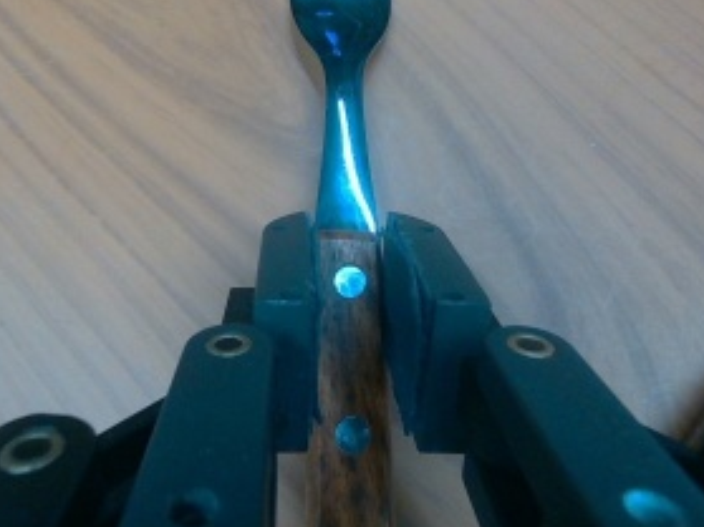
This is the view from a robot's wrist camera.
the spot at pixel (316,119) depth from viewpoint - 12.2 cm.
the fork at (341,21) depth from viewpoint - 10.9 cm.
the spot at pixel (629,228) depth from viewpoint - 11.9 cm.
the spot at pixel (440,326) depth from viewpoint - 7.5 cm.
the spot at pixel (379,228) depth from viewpoint - 10.0 cm.
the spot at pixel (440,124) depth from viewpoint - 12.3 cm.
